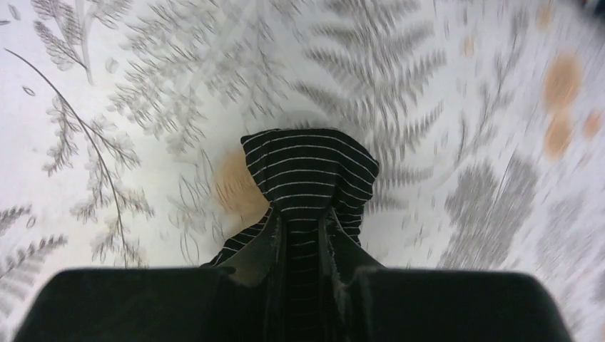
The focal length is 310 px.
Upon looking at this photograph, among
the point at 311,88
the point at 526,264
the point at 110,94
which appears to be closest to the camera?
the point at 110,94

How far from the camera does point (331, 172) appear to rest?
127 millimetres

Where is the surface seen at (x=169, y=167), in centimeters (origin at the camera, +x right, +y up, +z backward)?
(-6.7, 0.4, -15.3)

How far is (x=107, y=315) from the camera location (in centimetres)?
3.1

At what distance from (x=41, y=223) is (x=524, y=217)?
317 mm

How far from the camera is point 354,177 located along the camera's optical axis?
136 mm

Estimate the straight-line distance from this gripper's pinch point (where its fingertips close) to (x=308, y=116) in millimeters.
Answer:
54

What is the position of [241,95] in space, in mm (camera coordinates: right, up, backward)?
(-32, 40, -156)

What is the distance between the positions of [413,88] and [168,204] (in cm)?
15.5

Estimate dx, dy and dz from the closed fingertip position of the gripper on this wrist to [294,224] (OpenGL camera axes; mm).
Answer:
(-3, -1, 30)

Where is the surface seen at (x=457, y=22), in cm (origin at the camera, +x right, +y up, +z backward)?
(9.3, 9.3, -18.7)

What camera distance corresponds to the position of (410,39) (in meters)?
0.180

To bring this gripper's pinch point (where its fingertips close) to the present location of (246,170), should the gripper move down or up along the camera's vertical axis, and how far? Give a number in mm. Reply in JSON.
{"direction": "up", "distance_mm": 20}

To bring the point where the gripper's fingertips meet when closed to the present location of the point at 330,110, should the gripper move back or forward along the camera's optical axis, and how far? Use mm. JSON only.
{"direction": "forward", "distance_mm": 24}

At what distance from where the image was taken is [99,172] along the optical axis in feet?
0.469

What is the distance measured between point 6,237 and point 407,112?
0.703 feet

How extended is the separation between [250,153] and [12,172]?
0.104 m

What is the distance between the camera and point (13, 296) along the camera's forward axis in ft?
0.469

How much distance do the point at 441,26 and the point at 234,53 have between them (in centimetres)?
12.5

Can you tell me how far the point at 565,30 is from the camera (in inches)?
8.56

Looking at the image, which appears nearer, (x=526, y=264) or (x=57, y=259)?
(x=57, y=259)

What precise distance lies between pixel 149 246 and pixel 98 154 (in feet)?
0.169

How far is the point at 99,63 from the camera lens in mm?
134

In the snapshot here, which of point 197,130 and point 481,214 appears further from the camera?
point 481,214

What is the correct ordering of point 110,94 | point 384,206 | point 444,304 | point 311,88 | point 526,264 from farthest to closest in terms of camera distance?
point 526,264
point 384,206
point 311,88
point 110,94
point 444,304

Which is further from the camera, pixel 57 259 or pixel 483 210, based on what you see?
pixel 483 210

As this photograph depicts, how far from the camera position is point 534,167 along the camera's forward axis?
0.781 feet
